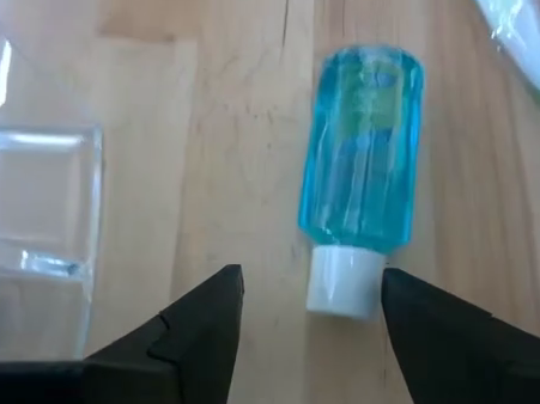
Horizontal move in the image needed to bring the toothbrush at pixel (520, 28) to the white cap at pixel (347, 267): left.
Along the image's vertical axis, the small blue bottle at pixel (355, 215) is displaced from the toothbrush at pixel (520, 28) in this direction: down.
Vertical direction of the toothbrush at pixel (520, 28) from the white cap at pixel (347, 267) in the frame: up
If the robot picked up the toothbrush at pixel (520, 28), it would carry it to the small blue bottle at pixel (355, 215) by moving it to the left in the frame.
